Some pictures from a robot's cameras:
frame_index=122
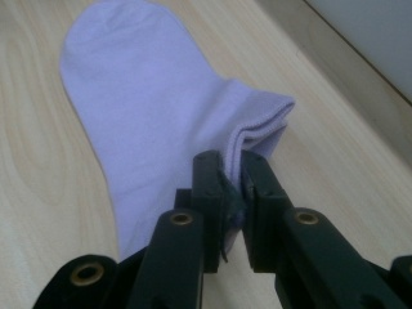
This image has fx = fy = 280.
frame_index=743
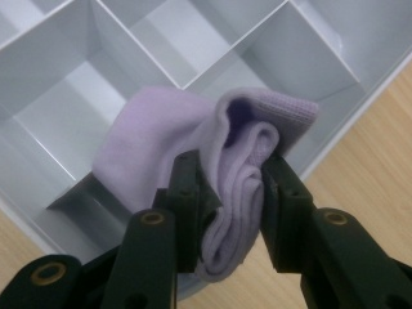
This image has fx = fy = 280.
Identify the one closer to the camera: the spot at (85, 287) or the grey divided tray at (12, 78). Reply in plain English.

In the comparison between the spot at (85, 287) and the grey divided tray at (12, 78), the closer to the camera is the spot at (85, 287).

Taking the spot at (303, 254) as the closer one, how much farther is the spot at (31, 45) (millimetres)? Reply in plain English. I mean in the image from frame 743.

The range offset of the spot at (31, 45) beyond the spot at (303, 254) is 50 millimetres.

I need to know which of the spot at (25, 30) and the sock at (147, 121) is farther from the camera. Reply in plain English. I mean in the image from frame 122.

Ranking the spot at (25, 30) and the sock at (147, 121) by depth, the farther comes out as the spot at (25, 30).

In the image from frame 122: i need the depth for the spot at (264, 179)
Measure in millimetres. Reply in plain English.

The spot at (264, 179) lies at roughly 82 millimetres from the camera.

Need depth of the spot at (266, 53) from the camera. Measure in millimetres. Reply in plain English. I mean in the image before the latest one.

The scene depth at the spot at (266, 53) is 183 millimetres.

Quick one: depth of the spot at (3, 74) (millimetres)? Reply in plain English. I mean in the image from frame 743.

Measured from the camera, the spot at (3, 74) is 126 millimetres away.

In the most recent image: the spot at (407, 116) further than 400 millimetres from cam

no

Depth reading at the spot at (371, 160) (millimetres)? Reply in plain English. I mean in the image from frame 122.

The camera is separated from the spot at (371, 160) by 151 millimetres.

